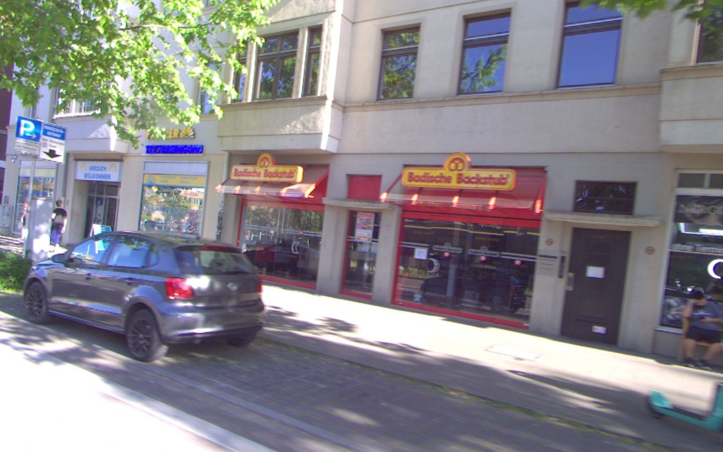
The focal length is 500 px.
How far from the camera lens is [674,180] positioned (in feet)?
29.7

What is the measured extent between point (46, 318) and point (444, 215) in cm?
810

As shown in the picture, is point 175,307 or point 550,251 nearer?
point 175,307

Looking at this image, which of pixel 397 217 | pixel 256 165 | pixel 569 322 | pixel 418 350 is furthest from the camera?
pixel 256 165

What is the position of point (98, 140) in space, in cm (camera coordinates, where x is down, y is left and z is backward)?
(-299, 966, -1890)

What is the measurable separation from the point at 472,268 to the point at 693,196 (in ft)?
32.7

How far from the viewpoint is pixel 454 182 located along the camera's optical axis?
10.7 metres

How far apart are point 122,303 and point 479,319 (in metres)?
7.57

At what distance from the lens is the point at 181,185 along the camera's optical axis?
1703 centimetres

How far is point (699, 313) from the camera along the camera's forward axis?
8.44 m

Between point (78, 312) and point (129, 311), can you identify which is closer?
point (129, 311)

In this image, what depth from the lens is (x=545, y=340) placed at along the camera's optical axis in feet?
31.2

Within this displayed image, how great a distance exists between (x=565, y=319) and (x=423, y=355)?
433 centimetres

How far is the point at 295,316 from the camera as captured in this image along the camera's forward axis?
967cm

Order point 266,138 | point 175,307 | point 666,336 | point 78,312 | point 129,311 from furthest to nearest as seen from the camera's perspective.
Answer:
point 266,138, point 666,336, point 78,312, point 129,311, point 175,307

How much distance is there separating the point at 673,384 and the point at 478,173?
5.28m

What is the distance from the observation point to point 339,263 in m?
13.3

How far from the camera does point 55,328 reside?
7.04 metres

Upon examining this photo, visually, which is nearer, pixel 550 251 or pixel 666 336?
pixel 666 336

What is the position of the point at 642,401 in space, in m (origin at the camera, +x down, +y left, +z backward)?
(2.11, -3.52, -5.95)

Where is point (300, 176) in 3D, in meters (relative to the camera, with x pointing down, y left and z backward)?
(-1.25, 1.61, -13.33)

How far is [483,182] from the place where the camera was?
34.0 feet

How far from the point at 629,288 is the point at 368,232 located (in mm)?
6310
